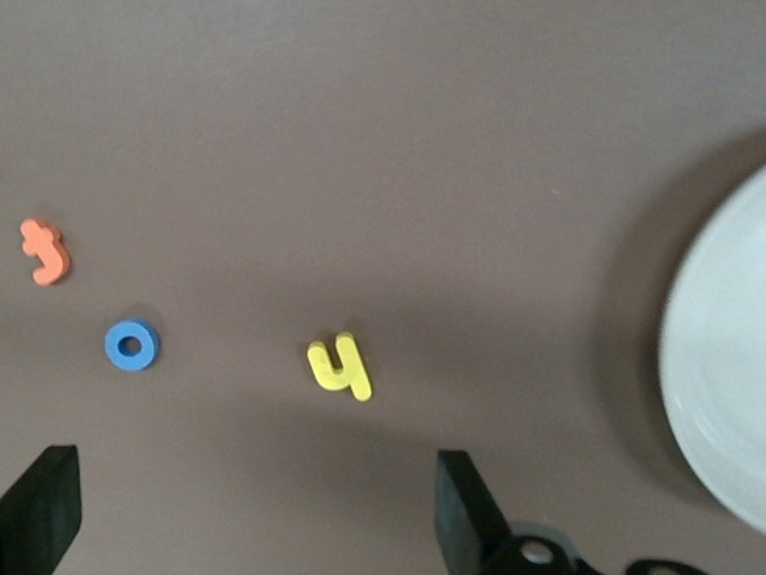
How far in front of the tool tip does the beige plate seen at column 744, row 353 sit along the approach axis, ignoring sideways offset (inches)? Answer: 4 in
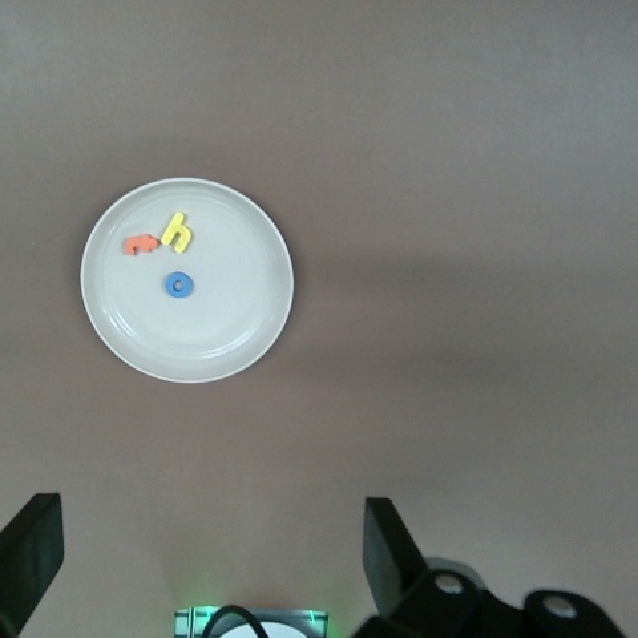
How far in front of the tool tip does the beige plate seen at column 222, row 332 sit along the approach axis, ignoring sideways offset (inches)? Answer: 14 in
